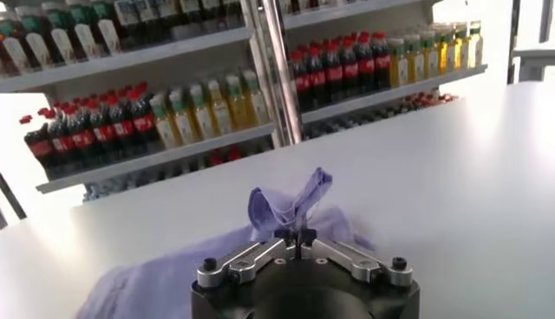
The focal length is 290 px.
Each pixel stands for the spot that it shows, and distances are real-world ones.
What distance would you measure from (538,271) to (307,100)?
0.988m

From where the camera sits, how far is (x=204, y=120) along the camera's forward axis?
1079 millimetres

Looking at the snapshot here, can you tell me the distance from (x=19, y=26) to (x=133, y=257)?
1.024 meters

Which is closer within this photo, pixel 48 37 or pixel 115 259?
pixel 115 259

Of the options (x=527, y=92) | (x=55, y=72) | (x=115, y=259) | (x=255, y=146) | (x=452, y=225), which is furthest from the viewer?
(x=255, y=146)

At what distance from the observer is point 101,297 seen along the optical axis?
301 mm

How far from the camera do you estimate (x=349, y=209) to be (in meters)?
0.362

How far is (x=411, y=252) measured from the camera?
276 millimetres

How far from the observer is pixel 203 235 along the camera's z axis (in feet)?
1.224

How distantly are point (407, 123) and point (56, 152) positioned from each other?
1.141 m

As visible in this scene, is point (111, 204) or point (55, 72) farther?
point (55, 72)

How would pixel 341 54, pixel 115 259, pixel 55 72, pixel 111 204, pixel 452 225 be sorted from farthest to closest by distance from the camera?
pixel 341 54, pixel 55 72, pixel 111 204, pixel 115 259, pixel 452 225

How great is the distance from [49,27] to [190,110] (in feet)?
1.678

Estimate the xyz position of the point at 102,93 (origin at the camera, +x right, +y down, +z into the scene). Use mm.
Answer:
(-783, -305, 1246)

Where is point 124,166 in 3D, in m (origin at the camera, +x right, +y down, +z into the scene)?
(-0.575, 0.016, 1.045)

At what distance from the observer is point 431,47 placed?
1.181 metres

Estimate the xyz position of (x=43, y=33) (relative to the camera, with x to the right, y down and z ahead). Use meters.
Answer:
(-0.777, -0.424, 0.927)

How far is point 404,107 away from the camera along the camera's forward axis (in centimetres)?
139.7

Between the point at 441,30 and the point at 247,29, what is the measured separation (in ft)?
2.691

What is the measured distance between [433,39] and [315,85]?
1.756 feet

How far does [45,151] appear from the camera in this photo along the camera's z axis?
0.992m

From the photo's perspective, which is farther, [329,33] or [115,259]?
[329,33]

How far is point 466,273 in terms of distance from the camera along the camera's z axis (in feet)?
0.790
